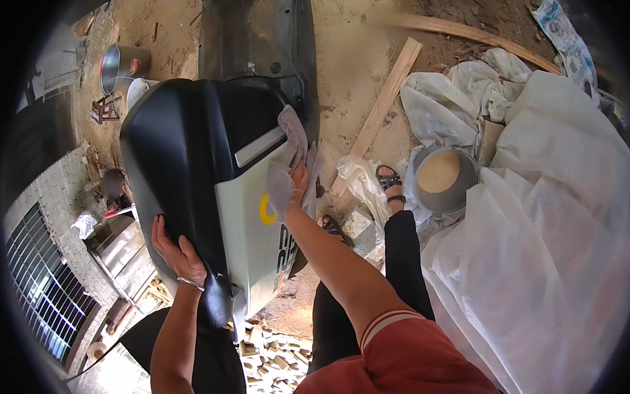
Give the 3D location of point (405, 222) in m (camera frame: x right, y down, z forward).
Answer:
(0.340, 0.096, 0.738)

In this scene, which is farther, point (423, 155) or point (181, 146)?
point (423, 155)

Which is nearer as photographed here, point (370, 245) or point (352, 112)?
point (352, 112)

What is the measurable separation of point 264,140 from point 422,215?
0.84 meters

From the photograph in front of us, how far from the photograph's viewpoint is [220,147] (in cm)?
36.4

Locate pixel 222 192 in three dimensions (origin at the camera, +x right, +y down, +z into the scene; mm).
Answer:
(-179, -10, 381)

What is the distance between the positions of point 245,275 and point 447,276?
0.64 m

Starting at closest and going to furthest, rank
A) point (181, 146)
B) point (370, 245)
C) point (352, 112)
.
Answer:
1. point (181, 146)
2. point (352, 112)
3. point (370, 245)

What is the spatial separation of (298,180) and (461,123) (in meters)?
0.72

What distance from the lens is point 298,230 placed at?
0.39m

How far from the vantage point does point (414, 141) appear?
822mm

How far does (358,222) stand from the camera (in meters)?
1.03

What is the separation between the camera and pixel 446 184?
2.730 feet

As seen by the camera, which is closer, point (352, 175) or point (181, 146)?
point (181, 146)

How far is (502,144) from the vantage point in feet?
1.76

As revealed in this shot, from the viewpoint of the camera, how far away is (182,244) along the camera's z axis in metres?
0.32

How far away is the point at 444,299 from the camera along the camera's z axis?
657mm

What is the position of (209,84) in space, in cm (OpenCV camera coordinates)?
(-22.3, -23.7, 35.8)

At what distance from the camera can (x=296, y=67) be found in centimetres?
46.9

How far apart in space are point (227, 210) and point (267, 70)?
38.9 centimetres

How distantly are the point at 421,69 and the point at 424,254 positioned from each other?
840mm

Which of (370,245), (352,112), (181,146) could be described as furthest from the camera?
(370,245)

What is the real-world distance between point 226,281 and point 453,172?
98.4 cm
